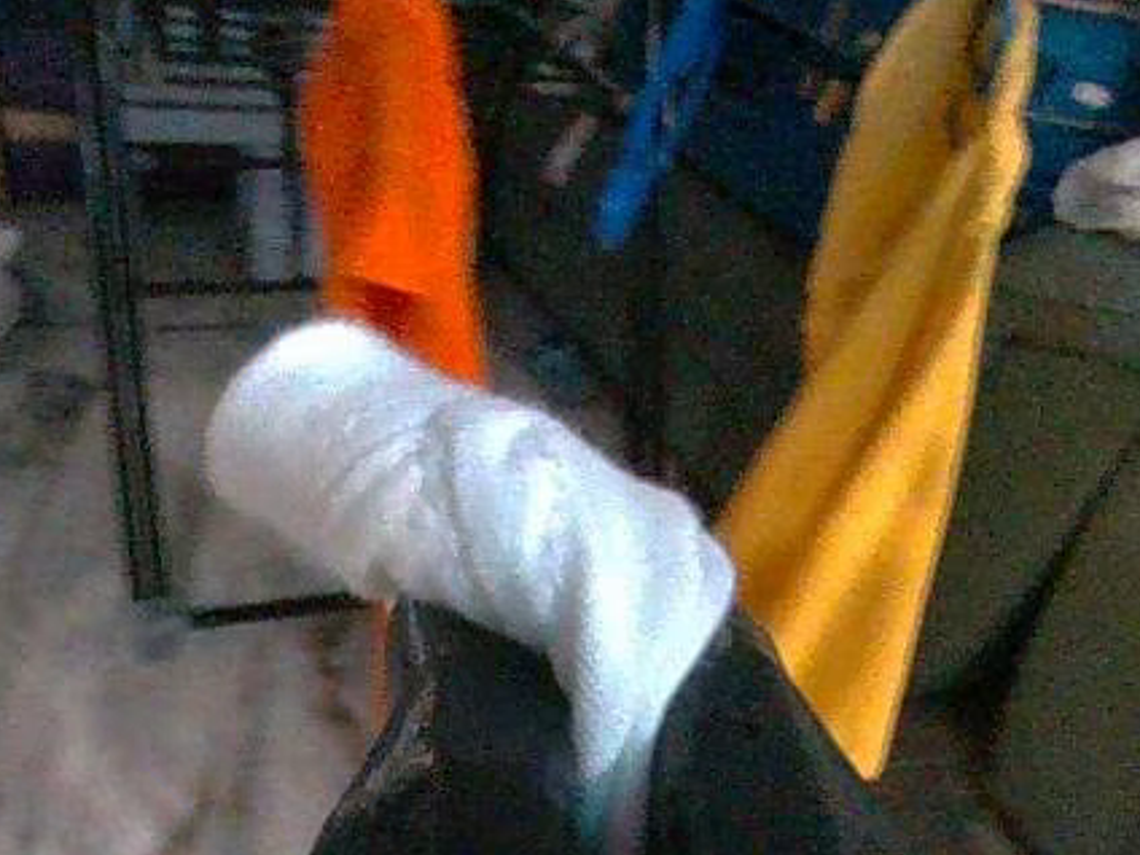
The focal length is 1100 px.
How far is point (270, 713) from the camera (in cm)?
110.7
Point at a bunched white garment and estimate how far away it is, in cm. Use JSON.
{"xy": [444, 487], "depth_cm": 7.4}
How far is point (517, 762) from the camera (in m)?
0.061
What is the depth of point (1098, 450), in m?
0.907
